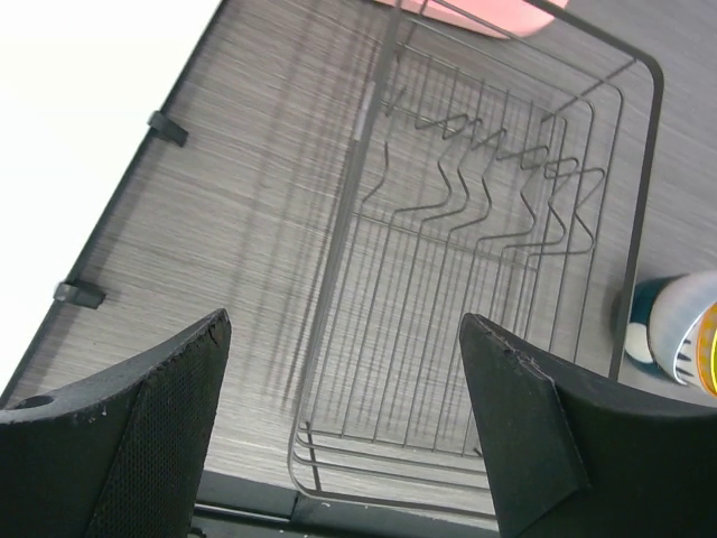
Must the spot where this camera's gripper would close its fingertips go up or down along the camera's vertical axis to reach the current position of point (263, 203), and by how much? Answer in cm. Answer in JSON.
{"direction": "up", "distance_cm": 7.8}

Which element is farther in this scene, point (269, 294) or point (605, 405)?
point (269, 294)

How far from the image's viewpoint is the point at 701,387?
399 millimetres

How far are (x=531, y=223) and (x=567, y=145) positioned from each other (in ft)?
0.341

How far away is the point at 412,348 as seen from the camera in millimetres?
424

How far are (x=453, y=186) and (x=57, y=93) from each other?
0.337 meters

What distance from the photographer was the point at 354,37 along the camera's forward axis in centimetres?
42.2

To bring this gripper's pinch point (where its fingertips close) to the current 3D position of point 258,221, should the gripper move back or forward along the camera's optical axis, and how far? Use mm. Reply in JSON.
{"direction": "forward", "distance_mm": 239}

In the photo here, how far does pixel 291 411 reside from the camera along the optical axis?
1.275 ft

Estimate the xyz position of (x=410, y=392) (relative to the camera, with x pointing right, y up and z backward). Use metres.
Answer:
(0.049, -0.116, -0.422)

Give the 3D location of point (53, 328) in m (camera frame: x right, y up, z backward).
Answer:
(-0.238, -0.045, -0.339)

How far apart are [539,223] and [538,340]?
125mm

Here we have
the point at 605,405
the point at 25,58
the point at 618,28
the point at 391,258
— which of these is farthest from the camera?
the point at 618,28

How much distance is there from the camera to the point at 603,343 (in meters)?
0.489

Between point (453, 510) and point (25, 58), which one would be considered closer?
point (25, 58)

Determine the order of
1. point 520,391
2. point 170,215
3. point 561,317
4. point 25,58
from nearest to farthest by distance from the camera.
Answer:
point 520,391
point 25,58
point 170,215
point 561,317

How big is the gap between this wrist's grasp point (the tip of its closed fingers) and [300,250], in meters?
0.256

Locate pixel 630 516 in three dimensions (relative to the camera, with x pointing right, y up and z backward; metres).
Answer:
(0.041, -0.038, -0.067)

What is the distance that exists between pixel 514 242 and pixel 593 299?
0.118m

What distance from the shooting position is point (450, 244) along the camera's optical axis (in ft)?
1.448

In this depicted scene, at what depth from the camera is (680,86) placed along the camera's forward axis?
54.2 cm

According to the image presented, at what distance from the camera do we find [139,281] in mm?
358

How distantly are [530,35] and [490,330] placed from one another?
0.472 m

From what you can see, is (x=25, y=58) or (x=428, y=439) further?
(x=428, y=439)

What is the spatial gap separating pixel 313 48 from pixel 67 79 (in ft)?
0.681

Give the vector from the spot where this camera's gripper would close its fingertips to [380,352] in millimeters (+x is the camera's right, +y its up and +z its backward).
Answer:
(23, -58, -265)

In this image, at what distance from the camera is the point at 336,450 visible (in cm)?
39.8
